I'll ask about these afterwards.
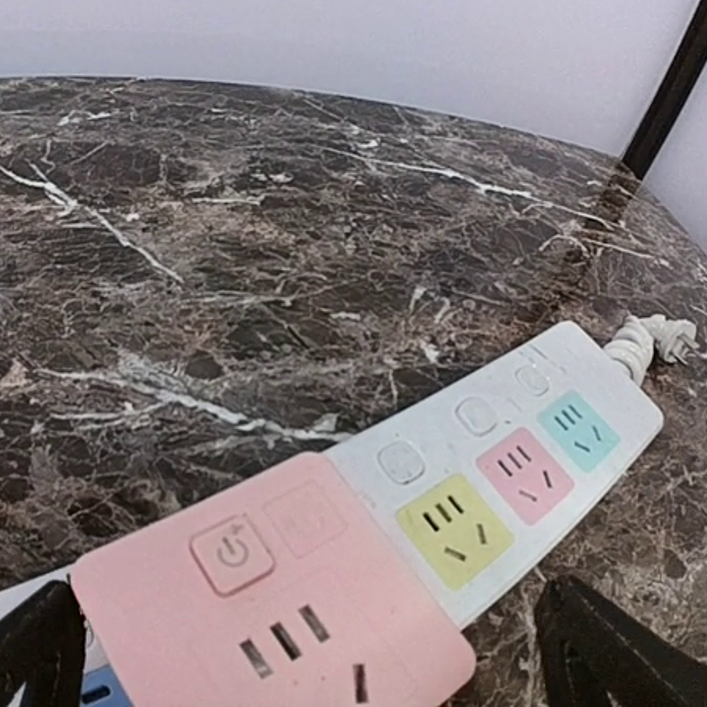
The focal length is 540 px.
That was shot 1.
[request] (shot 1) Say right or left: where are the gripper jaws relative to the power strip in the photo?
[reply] left
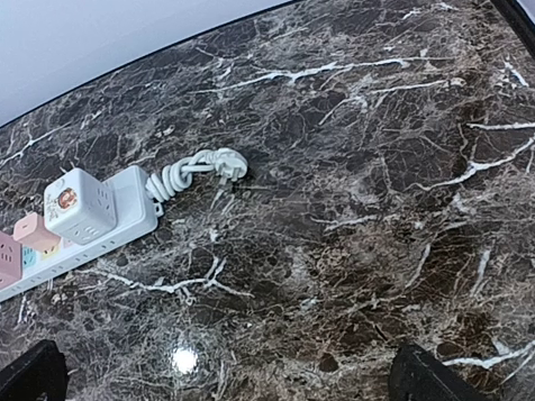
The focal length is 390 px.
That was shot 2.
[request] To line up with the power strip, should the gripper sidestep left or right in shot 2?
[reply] left
